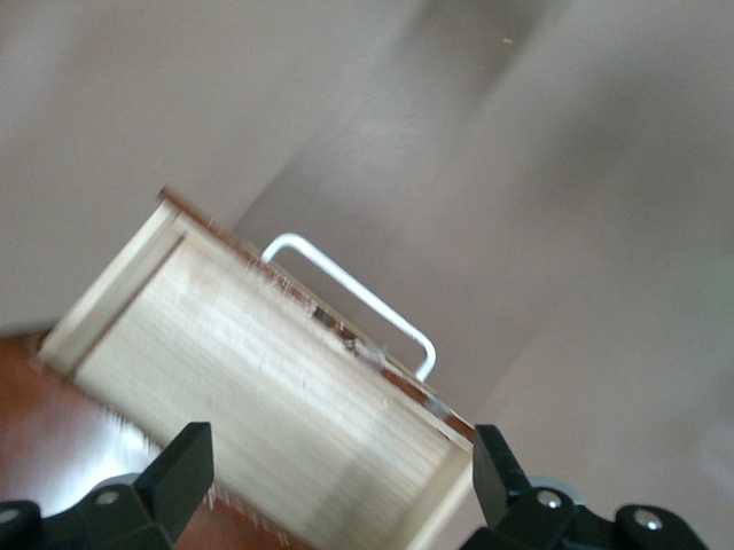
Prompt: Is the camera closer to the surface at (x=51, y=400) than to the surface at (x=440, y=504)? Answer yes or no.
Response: yes

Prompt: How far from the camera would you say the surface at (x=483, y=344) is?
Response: 20.5 inches

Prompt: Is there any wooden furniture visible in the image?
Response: Yes, wooden furniture is visible in the image.

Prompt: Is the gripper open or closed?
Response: The gripper is open, with its two black fingers spread apart.

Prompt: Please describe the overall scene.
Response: An open, apparently empty wooden drawer with a pale interior and a white bar handle extends from a glossy reddish-brown piece of furniture. The black fingers of a gripper appear along the bottom edge of the image. A plain greyish surface fills the background, and the view is tilted and somewhat blurred.

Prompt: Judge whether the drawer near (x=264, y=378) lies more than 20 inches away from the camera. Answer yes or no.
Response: no

